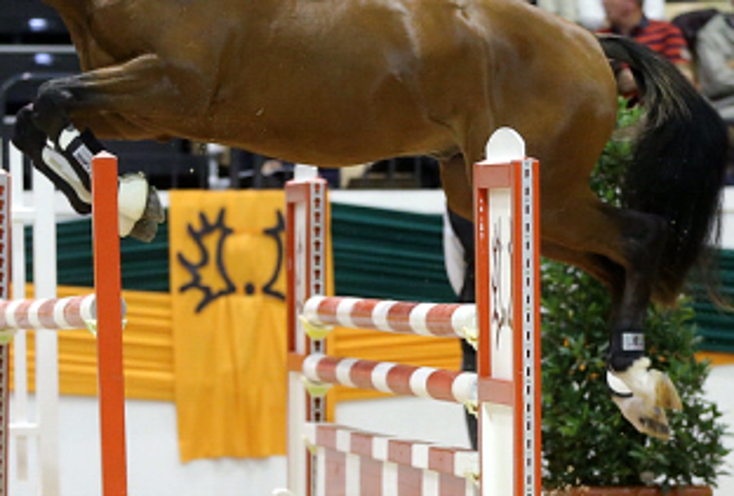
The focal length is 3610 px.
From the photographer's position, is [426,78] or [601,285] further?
[601,285]

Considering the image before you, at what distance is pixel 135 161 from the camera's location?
49.5 ft

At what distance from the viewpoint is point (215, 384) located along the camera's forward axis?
15117mm

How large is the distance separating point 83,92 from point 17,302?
163 centimetres

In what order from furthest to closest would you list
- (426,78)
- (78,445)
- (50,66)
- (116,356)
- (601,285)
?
(50,66) → (78,445) → (601,285) → (426,78) → (116,356)

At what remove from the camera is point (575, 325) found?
10.7 m

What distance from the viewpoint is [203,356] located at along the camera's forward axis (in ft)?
49.7

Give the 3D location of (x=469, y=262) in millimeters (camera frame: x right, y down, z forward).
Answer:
(302, 42, 10664)

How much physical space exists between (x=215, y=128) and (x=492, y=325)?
157 cm

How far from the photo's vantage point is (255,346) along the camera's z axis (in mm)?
15154

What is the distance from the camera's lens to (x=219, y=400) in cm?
1514

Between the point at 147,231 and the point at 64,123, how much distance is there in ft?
1.09

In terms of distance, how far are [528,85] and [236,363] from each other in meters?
5.77

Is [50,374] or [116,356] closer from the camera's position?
[116,356]

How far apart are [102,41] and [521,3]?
1303 mm

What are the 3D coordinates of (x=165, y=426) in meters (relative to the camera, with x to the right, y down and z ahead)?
(-0.85, 0.76, 15.27)

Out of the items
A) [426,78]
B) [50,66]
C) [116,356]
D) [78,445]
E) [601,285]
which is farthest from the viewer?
[50,66]

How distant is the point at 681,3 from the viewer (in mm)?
19164

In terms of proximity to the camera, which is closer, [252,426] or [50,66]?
[252,426]

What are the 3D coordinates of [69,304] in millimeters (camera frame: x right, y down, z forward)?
(-722, 137, 8752)

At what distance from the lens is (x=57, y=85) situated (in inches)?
327

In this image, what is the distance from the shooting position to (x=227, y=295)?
599 inches

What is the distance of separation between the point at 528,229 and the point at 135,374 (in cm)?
801
